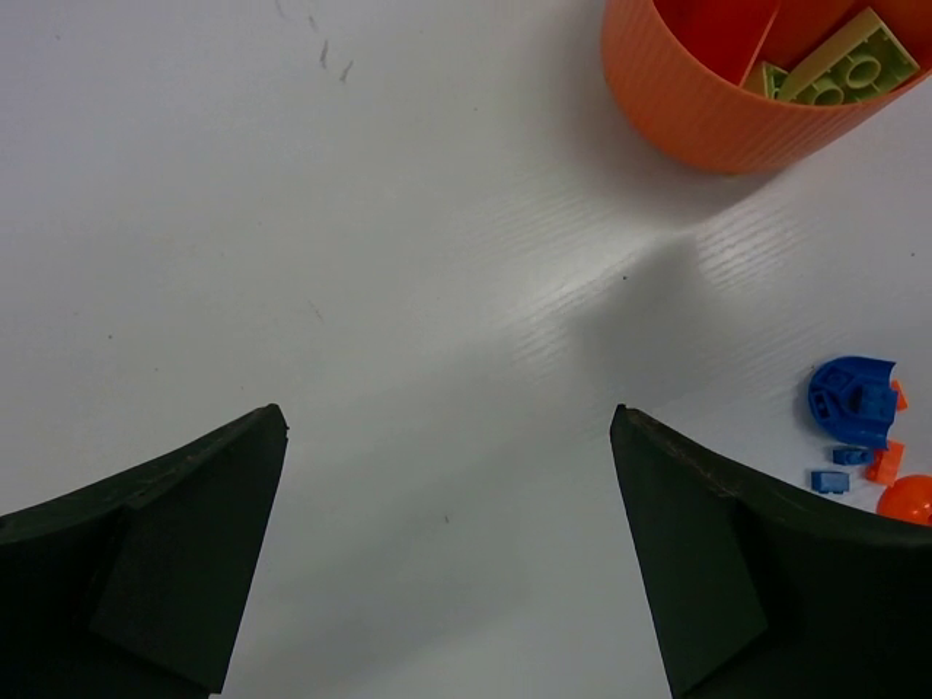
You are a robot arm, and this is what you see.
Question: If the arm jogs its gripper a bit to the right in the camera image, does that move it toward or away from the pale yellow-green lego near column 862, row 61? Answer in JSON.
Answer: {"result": "toward"}

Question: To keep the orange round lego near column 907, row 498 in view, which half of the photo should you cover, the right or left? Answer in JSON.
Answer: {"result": "left"}

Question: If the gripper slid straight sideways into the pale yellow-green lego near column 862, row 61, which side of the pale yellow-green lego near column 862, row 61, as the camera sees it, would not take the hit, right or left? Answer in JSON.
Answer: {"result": "right"}

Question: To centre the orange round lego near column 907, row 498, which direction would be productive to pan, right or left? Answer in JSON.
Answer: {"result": "right"}

